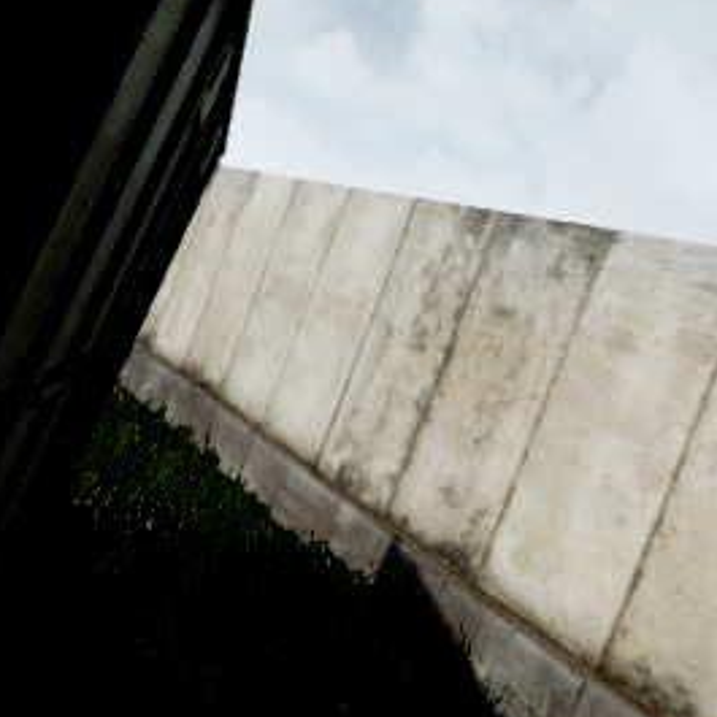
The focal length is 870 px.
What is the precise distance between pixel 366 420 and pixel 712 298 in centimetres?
350

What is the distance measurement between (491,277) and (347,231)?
7.81ft

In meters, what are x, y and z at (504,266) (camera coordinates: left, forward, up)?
(-1.23, 7.56, 0.82)

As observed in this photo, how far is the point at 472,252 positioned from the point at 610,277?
1.54 metres

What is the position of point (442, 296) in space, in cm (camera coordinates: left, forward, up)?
(-75, 807, 60)

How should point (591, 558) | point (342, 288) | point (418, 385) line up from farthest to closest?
point (342, 288) > point (418, 385) > point (591, 558)

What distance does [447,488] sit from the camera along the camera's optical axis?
7.41 meters

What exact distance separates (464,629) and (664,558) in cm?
174

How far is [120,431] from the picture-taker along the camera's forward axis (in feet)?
29.4

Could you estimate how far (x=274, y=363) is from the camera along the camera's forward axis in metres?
9.98

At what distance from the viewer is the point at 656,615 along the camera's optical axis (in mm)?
5764

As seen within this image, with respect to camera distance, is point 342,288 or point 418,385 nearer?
point 418,385

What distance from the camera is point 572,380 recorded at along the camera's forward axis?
672cm

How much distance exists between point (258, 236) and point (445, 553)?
5.35 metres

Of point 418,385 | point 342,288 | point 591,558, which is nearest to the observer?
point 591,558

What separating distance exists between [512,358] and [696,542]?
6.91 ft

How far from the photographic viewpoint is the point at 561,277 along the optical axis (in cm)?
705

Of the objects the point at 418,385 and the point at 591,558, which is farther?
the point at 418,385

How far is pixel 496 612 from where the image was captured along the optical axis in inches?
262

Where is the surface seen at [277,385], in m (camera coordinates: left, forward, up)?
(0.95, 9.82, -0.28)

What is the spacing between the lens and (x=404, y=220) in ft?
28.9

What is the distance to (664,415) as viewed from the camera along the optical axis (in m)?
6.07
